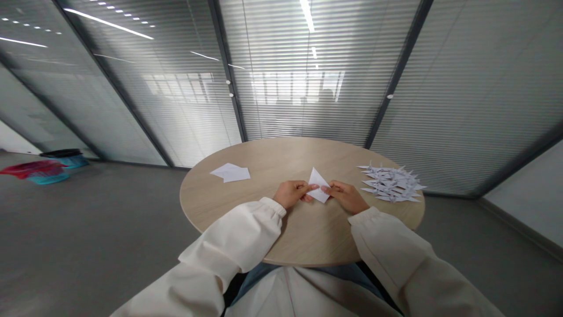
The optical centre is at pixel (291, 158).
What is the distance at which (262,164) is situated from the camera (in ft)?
1.97

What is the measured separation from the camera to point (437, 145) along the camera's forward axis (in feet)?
3.47

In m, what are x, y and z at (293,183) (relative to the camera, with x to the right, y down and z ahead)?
(0.004, 0.079, 0.339)

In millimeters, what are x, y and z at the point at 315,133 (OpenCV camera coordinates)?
(301, -437, 1783)

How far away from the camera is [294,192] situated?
1.075 feet

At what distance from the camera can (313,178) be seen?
0.36m

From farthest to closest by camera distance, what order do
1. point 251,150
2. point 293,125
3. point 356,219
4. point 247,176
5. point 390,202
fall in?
point 293,125 > point 251,150 > point 247,176 > point 390,202 > point 356,219

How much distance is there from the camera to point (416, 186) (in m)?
0.44

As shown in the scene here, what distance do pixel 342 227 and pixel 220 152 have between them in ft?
2.08

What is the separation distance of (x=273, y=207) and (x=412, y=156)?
1318 mm

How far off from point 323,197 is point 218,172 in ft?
1.28

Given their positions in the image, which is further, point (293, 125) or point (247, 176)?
point (293, 125)

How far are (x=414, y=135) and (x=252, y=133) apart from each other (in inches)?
50.98

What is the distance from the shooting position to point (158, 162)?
191.7cm

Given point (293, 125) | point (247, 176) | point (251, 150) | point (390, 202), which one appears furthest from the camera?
point (293, 125)

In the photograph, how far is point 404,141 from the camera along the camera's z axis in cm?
106.7

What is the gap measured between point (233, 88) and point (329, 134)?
116.8cm

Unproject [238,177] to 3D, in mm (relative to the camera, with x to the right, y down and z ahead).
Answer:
(-189, 84, 497)

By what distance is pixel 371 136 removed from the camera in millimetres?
1125

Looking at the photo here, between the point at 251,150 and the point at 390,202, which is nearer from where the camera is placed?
the point at 390,202

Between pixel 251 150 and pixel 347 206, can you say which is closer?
pixel 347 206

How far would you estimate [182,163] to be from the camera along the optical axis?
1889mm

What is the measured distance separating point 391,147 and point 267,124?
149.2cm
